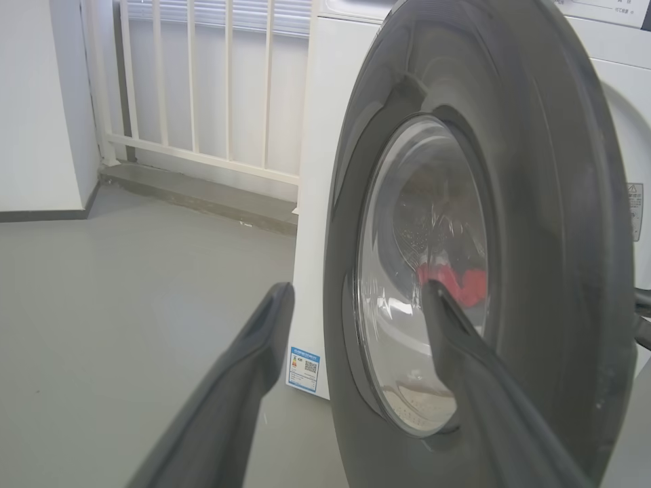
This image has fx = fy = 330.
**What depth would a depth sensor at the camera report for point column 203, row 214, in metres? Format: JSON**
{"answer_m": 1.53}

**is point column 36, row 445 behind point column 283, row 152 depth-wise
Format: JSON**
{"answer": false}

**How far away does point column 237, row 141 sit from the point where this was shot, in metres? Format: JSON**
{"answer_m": 1.39}

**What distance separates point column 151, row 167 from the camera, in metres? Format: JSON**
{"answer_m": 1.64}

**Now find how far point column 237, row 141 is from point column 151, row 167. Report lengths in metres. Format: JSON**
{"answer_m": 0.54}

